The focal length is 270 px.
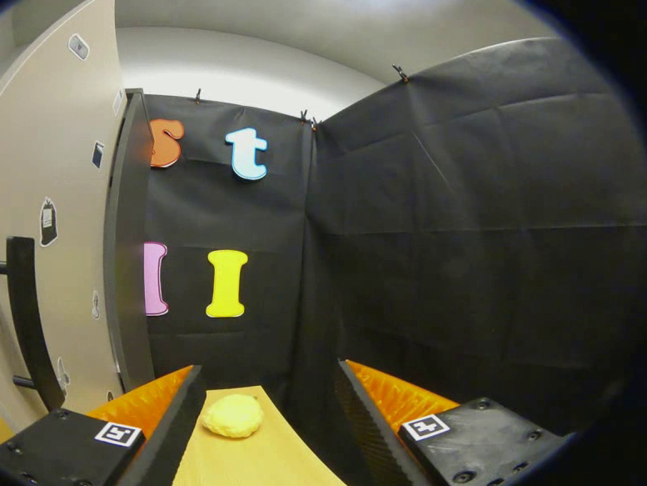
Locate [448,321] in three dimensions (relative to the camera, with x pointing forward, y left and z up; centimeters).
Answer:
(54.9, -29.9, -19.8)

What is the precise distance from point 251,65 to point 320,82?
40.3cm

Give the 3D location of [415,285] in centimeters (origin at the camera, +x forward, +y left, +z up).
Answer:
(64.0, -23.6, -11.8)

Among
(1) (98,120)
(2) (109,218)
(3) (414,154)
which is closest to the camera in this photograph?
(1) (98,120)

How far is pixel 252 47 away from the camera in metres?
1.08

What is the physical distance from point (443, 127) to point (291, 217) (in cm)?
67.4

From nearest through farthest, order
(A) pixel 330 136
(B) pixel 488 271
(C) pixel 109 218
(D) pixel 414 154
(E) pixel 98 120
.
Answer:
(E) pixel 98 120 < (C) pixel 109 218 < (B) pixel 488 271 < (D) pixel 414 154 < (A) pixel 330 136

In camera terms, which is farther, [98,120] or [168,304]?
[168,304]

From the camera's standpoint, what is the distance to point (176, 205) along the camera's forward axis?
787 mm

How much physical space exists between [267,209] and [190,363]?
2.414 feet

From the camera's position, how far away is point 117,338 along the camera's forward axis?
0.30m

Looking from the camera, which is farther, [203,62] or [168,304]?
[203,62]

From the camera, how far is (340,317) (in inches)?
33.52

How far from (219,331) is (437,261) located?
0.78m

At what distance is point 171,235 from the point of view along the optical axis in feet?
2.56

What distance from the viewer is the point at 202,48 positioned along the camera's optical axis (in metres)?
0.93

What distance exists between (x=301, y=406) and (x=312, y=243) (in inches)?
31.17

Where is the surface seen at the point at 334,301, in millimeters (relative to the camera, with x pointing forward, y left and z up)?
(881, -42, -222)

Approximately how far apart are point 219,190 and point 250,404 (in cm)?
78.7

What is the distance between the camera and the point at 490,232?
0.49 metres

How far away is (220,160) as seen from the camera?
0.87 metres

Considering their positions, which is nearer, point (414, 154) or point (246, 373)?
point (414, 154)

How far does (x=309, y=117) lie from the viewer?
1122mm
